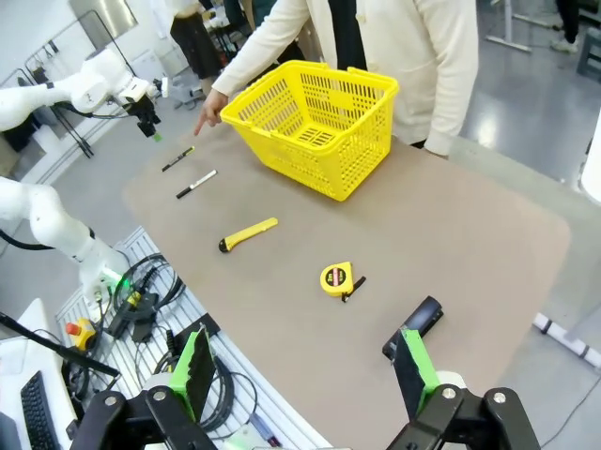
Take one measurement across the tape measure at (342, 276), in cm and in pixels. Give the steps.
Actual size: about 6.5 cm
Edges: (328, 293), (351, 267)
Size in the image = sqrt((351 - 328)^2 + (293 - 267)^2) = 35 px
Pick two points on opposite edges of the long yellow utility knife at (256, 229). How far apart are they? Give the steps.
Actual size: about 14.3 cm
Edges: (220, 248), (277, 219)
Size in the image = sqrt((277 - 220)^2 + (248 - 219)^2) = 64 px
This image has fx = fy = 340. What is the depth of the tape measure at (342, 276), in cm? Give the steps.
Depth = focal length * actual size / size in the image = 340 * 6.5 / 35 = 63.1 cm
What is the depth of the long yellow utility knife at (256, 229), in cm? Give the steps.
Depth = focal length * actual size / size in the image = 340 * 14.3 / 64 = 76.0 cm
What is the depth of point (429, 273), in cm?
58.0
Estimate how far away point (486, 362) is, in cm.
45.8
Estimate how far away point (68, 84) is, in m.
0.696
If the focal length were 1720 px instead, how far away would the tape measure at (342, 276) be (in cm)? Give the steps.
Depth = focal length * actual size / size in the image = 1720 * 6.5 / 35 = 319.4 cm
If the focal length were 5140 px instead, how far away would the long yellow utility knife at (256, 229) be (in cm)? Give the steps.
Depth = focal length * actual size / size in the image = 5140 * 14.3 / 64 = 1148.5 cm
